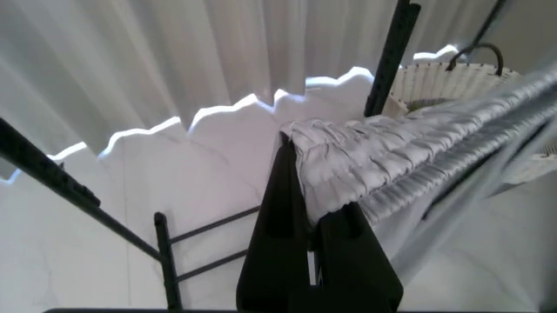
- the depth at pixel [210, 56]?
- Roughly 115.8 centimetres.
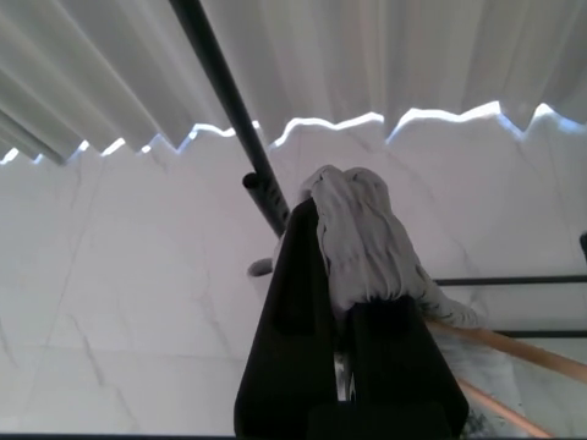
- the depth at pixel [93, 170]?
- Roughly 157.2 centimetres.
